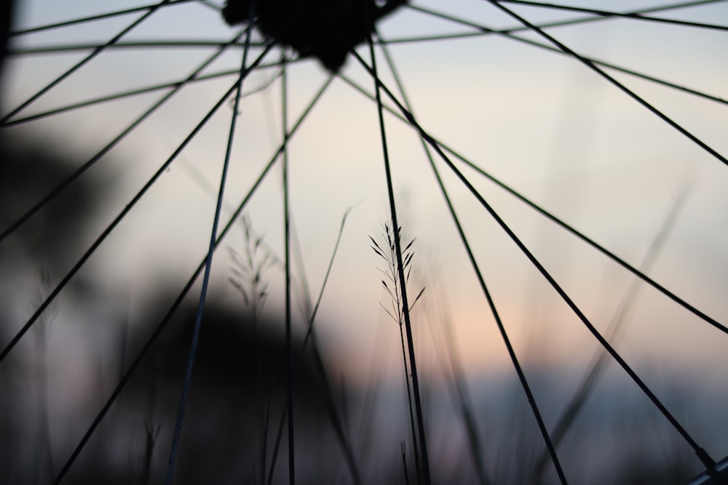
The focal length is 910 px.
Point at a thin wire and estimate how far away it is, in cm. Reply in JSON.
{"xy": [550, 281], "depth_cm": 42.8}
